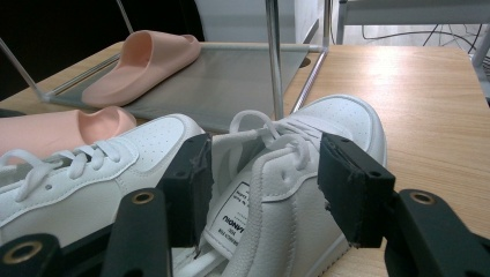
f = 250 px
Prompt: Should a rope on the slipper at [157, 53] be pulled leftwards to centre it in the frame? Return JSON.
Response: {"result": "no"}

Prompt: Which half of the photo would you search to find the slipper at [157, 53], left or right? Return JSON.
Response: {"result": "left"}

